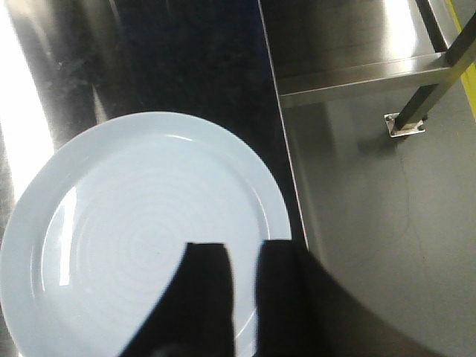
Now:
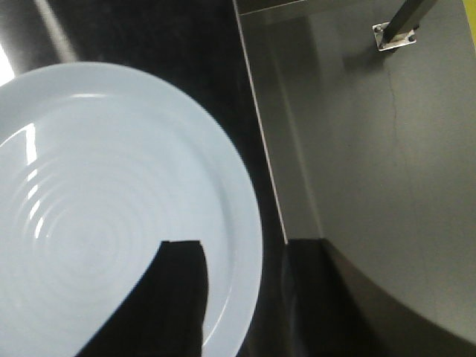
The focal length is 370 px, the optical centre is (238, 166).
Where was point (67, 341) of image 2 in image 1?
[126, 323]
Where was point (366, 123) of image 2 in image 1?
[380, 202]
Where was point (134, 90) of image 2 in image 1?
[199, 133]
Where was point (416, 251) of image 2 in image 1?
[432, 336]
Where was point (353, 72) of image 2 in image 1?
[367, 154]
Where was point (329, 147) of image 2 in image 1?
[344, 222]
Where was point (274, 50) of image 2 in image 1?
[294, 131]
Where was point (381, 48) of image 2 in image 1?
[392, 135]
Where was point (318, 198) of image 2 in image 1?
[333, 273]
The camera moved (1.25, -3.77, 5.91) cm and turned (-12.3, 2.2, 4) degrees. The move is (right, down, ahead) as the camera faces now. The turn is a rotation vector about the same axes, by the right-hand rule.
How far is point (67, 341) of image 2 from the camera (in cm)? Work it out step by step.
Same point in image 1: (126, 323)
Lens distortion: small
With the camera's turn undone = (126, 323) rotated by (12.3, -2.2, -4) degrees = (126, 244)
Parallax in y = 244 − 341 = -97 px
Pixels from centre = 244 − 166 = 78 px
Depth = (focal length × move down − pixels from centre × move ahead) ÷ parallax = (370 × (-3.77) − 78 × 5.91) ÷ (-97) = (-1394.9 − 460.98) ÷ (-97) = -1855.88 ÷ (-97) = 19.1 cm
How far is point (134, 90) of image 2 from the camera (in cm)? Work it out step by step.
Same point in image 1: (199, 133)
Lens distortion: small
With the camera's turn undone = (199, 133) rotated by (12.3, -2.2, -4) degrees = (177, 53)
Parallax in x = 177 − 134 = 43 px
Pixels from centre = 177 − 238 = -61 px
Depth = (focal length × move right − pixels from centre × move ahead) ÷ parallax = (370 × 1.25 − (-61) × 5.91) ÷ 43 = (462.5 − (-360.51)) ÷ 43 = 823.01 ÷ 43 = 19.1 cm
